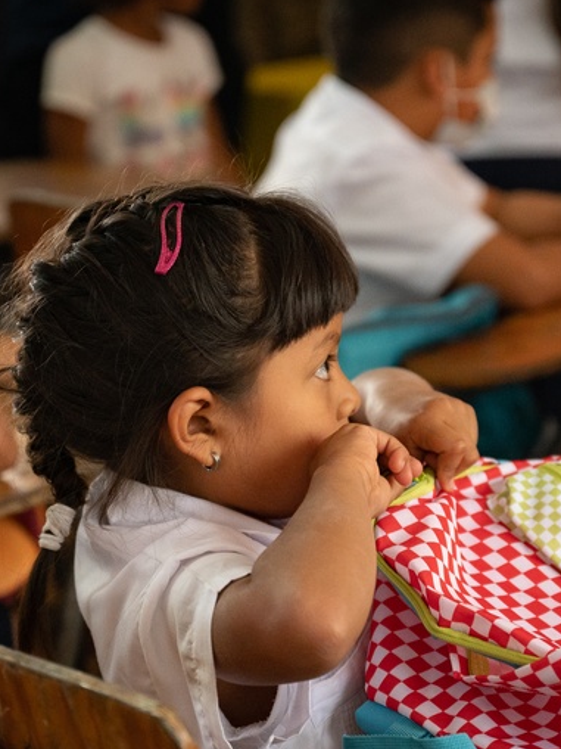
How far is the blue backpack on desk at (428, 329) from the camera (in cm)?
241.6
